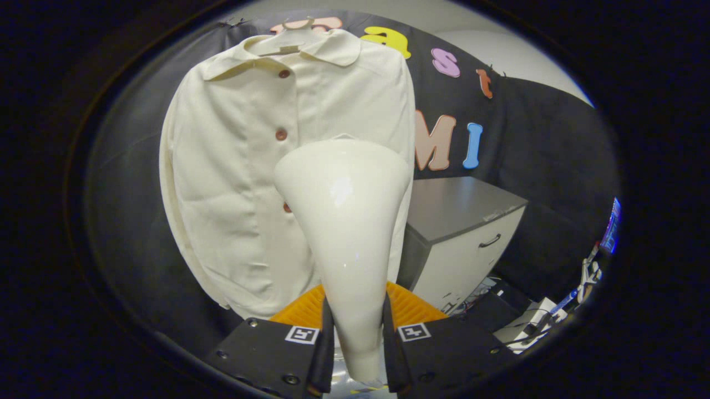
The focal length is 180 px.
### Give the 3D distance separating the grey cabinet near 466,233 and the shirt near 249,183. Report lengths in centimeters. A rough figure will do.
38

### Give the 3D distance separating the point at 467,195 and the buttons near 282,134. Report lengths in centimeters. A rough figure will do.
52

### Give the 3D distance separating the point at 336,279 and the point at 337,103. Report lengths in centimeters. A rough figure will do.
22

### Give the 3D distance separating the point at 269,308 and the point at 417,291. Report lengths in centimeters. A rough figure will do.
33

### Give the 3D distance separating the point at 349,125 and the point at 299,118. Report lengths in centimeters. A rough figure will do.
7

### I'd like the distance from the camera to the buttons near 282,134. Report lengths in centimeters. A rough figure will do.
19

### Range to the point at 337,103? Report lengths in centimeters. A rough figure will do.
19

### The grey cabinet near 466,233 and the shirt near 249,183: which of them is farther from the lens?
grey cabinet

